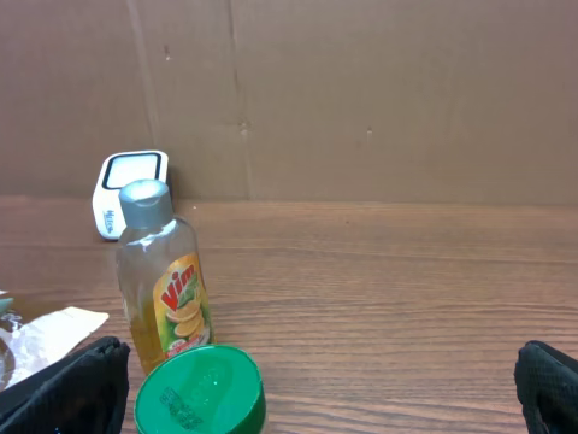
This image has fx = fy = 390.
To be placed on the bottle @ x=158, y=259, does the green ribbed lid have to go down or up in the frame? Up
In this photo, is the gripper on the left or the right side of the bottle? Right
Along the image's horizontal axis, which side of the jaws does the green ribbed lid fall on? Left
